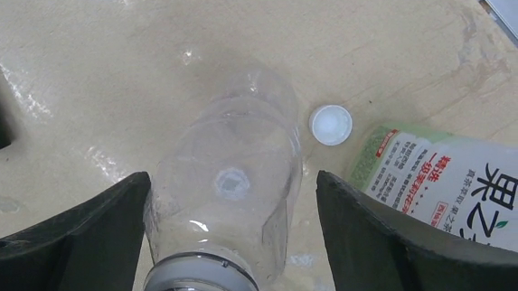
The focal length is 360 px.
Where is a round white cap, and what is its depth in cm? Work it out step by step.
Pixel: (331, 124)
Opposite edges: (309, 125), (352, 125)
Size in pixels = 352 - 309 = 43 px
Physical size ≈ 3.2 cm
Distance = focal length * physical size / size in pixels = 360 * 3.2 / 43 = 26.8 cm
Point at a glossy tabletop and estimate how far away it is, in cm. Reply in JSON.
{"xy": [211, 4], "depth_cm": 26.1}
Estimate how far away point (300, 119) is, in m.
0.282
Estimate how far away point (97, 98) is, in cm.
26.8
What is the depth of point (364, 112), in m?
0.285
